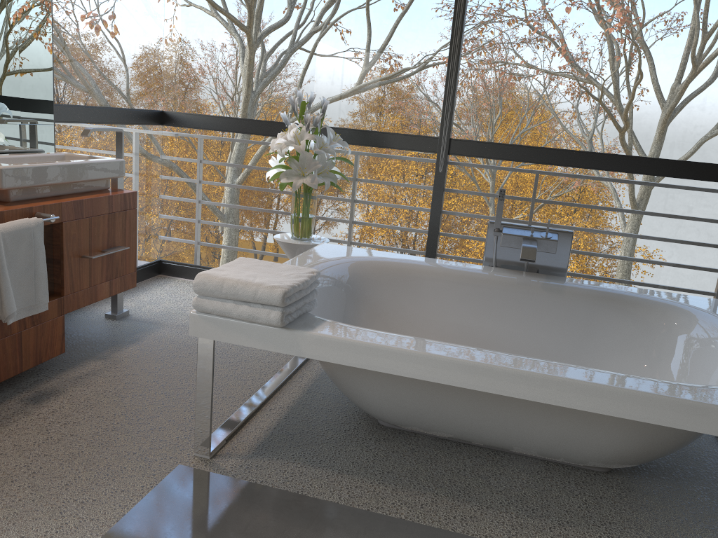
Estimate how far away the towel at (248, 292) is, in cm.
203.7
